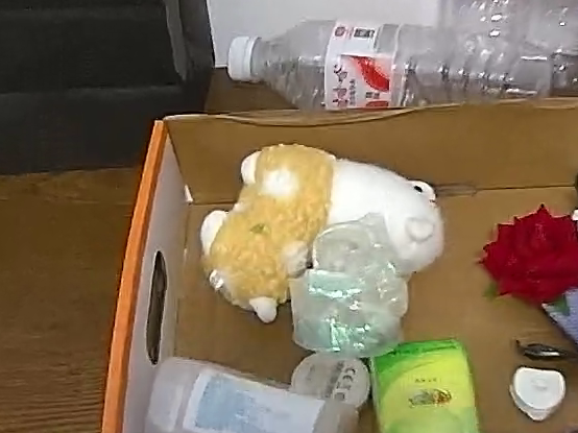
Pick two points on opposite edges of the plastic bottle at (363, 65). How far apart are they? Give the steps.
True size ≈ 22.5 cm
Endpoints: (227, 65), (549, 65)
Size in pixels = 549 - 227 = 322 px
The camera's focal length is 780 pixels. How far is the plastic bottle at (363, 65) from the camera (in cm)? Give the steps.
Depth = focal length · true size / size in pixels = 780 · 22.5 / 322 = 54.5 cm
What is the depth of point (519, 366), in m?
0.416
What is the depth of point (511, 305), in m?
0.444
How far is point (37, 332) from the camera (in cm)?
43.1
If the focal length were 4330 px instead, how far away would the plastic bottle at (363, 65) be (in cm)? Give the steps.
Depth = focal length · true size / size in pixels = 4330 · 22.5 / 322 = 302.6 cm
